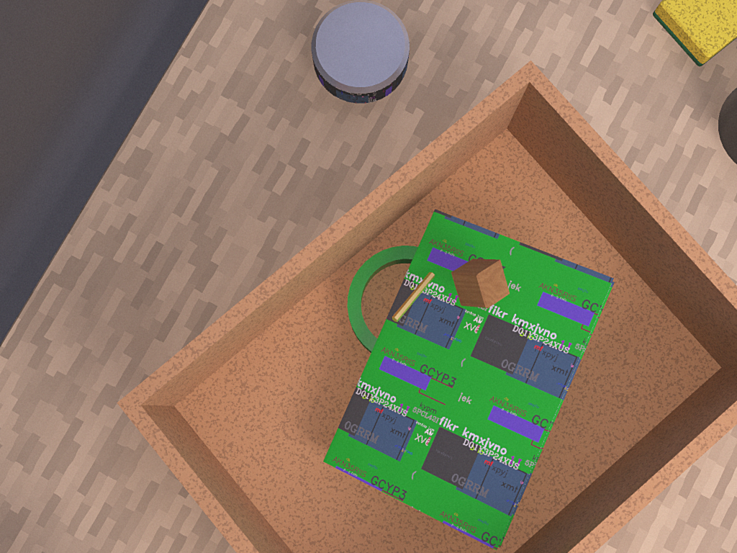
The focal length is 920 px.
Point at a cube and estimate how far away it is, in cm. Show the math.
Location: (480, 283)
Edge pixels: (456, 290), (504, 276)
Span in pixels = √((504 - 456)² + (290 - 276)²) = 50 px
Actual span ≈ 3.8 cm
Distance = focal length × actual span / span in pixels = 920 × 3.8 / 50 = 69.9 cm
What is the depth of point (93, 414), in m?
0.783
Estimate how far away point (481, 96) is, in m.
0.824
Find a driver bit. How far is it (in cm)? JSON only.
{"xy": [413, 297], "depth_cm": 72.6}
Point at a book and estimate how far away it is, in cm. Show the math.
Location: (468, 380)
Edge pixels: (411, 505), (524, 243)
Span in pixels = √((524 - 411)² + (505 - 243)²) = 285 px
Actual span ≈ 22.2 cm
Distance = focal length × actual span / span in pixels = 920 × 22.2 / 285 = 71.7 cm
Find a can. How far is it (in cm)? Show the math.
Location: (360, 51)
Edge pixels: (312, 51), (409, 51)
Span in pixels = 409 - 312 = 97 px
Actual span ≈ 8.4 cm
Distance = focal length × actual span / span in pixels = 920 × 8.4 / 97 = 79.7 cm
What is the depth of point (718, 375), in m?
0.769
